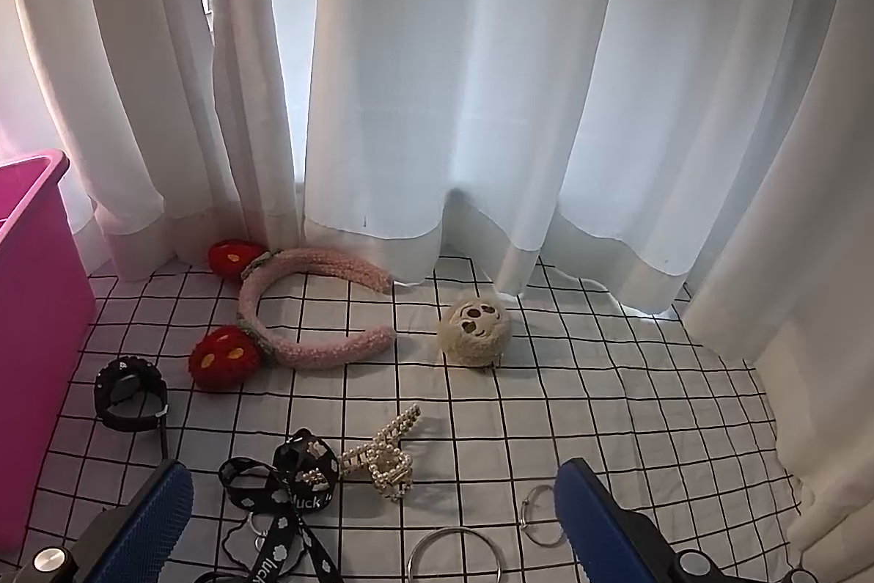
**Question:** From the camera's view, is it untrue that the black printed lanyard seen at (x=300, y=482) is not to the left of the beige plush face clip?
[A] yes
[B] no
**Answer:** [A] yes

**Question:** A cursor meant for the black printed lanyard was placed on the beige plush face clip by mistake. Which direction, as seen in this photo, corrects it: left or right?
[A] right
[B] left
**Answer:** [B] left

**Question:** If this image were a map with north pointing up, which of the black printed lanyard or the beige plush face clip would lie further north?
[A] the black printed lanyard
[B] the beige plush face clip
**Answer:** [B] the beige plush face clip

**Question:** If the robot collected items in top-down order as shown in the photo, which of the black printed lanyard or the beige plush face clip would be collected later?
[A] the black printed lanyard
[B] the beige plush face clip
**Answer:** [A] the black printed lanyard

